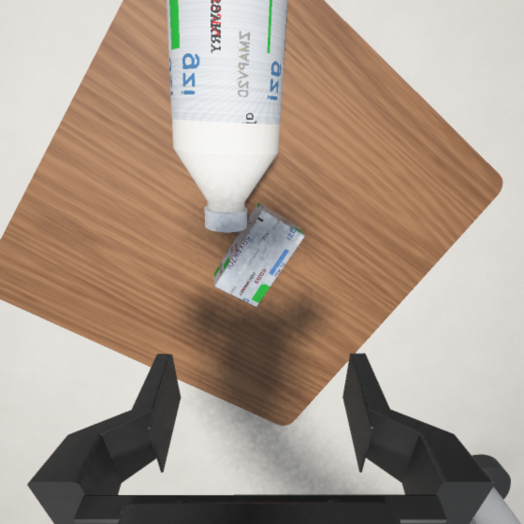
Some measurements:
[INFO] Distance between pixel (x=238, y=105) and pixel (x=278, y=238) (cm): 10
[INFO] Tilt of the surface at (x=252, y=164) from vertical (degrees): 48
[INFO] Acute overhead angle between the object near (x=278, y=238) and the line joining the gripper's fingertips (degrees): 57
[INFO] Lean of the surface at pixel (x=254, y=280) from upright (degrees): 90
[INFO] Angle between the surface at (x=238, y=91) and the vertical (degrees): 82
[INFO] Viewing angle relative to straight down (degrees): 24
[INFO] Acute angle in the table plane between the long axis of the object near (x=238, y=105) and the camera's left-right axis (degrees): 87
